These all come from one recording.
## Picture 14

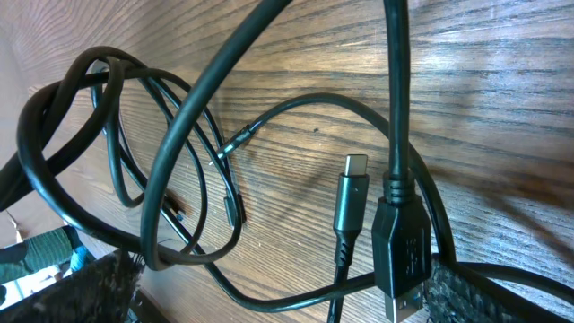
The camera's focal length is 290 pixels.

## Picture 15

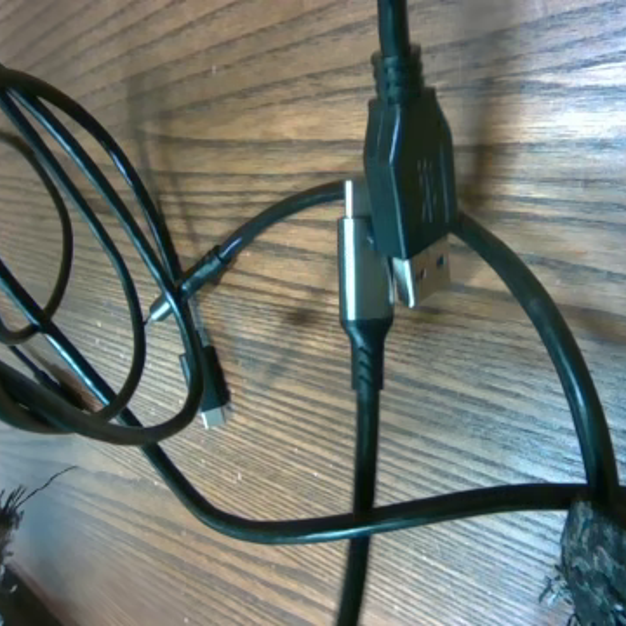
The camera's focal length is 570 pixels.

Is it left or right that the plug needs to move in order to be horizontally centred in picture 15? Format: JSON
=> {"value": "left"}
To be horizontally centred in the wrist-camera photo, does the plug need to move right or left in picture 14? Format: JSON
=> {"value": "left"}
